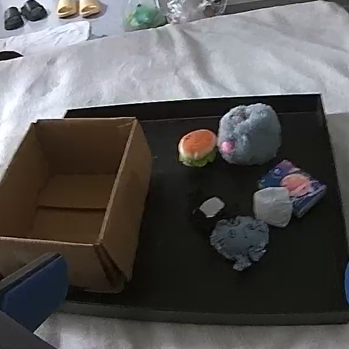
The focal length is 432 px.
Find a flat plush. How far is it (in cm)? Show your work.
Position in the image: (240, 237)
Endpoints: (222, 256), (259, 220)
Size in the image = sqrt((259 - 222)**2 + (256 - 220)**2) = 52 px
Physical size ~ 5.6 cm
Depth = focal length * physical size / size in the image = 432 * 5.6 / 52 = 46.5 cm
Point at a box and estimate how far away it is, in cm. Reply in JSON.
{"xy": [72, 200], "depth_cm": 51.3}
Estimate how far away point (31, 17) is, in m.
2.035
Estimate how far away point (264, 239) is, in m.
0.444
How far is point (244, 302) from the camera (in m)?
0.400
